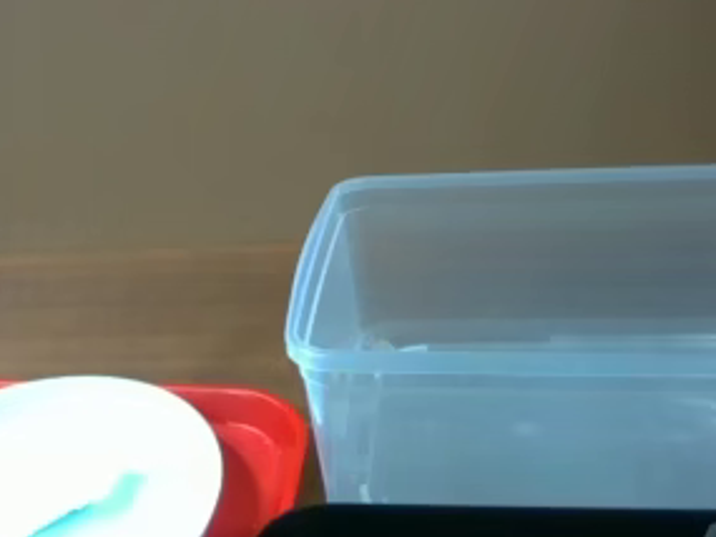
**Question:** Compare the depth of the spot at pixel (516, 395) and the spot at pixel (546, 48). Which is farther?
[a] the spot at pixel (546, 48)
[b] the spot at pixel (516, 395)
**Answer:** [a]

**Question:** Need to know how much deeper the spot at pixel (61, 239) is than the spot at pixel (33, 390).
[a] 44.3 cm
[b] 11.1 cm
[c] 88.4 cm
[d] 22.2 cm
**Answer:** [d]

**Question:** Estimate the distance between the camera and the spot at pixel (164, 234).
[a] 63.6 cm
[b] 29.8 cm
**Answer:** [a]

**Question:** How far is the spot at pixel (131, 184) from where the picture was taken?
[a] 128.2 cm
[b] 61.8 cm
[c] 29.8 cm
[d] 14.3 cm
**Answer:** [b]

**Question:** How far does the camera sit from the spot at pixel (498, 457)?
[a] 14.3 cm
[b] 30.6 cm
**Answer:** [b]

**Question:** What is the direct line distance between the spot at pixel (33, 390) and the spot at pixel (498, 457)?
[a] 12.7 cm
[b] 25.0 cm
**Answer:** [b]

**Question:** Distance, the spot at pixel (61, 239) to the spot at pixel (131, 184)?
[a] 8.0 cm
[b] 12.1 cm
**Answer:** [a]

